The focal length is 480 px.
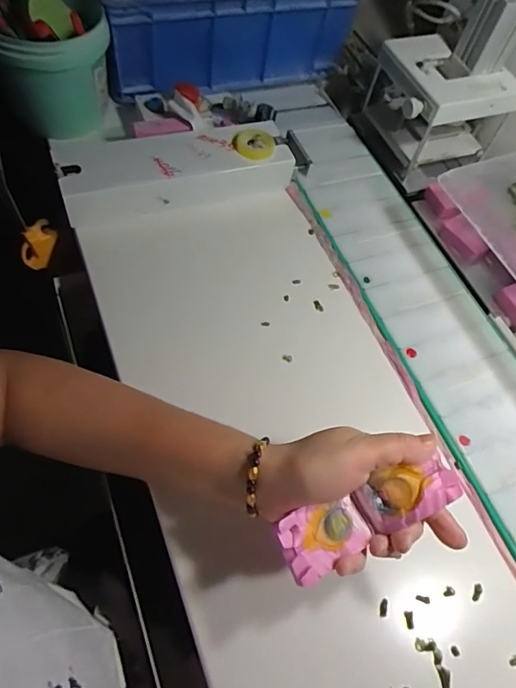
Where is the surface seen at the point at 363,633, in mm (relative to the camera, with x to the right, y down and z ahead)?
(79, 217, 361)

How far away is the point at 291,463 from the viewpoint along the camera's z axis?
12.03 inches

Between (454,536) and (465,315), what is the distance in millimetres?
265

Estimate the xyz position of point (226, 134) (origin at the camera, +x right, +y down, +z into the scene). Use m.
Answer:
(-0.037, -0.241, 0.552)

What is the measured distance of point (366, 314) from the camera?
500mm

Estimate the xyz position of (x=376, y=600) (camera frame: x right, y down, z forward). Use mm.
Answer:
(92, 199, 371)

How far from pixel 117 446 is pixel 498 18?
1.882 ft

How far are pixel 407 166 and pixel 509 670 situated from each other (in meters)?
0.52

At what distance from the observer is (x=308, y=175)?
1.892 ft

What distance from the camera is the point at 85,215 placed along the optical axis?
49.6 centimetres

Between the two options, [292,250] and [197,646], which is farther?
[292,250]

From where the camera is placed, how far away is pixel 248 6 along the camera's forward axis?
560 millimetres

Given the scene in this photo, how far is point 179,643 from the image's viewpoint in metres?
0.44

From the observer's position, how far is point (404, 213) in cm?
57.9

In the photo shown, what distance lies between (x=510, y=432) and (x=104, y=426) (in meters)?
0.36

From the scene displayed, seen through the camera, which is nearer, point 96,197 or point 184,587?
point 184,587

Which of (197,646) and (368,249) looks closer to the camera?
(197,646)

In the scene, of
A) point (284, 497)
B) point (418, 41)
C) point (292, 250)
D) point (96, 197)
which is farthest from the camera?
point (418, 41)

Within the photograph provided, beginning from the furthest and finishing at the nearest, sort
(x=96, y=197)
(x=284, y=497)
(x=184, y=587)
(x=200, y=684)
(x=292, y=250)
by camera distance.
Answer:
(x=292, y=250), (x=96, y=197), (x=200, y=684), (x=184, y=587), (x=284, y=497)

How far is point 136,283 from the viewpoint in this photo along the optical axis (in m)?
0.50

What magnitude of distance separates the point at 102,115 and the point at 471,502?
0.58m

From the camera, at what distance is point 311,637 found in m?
0.35

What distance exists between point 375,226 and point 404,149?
0.421 ft
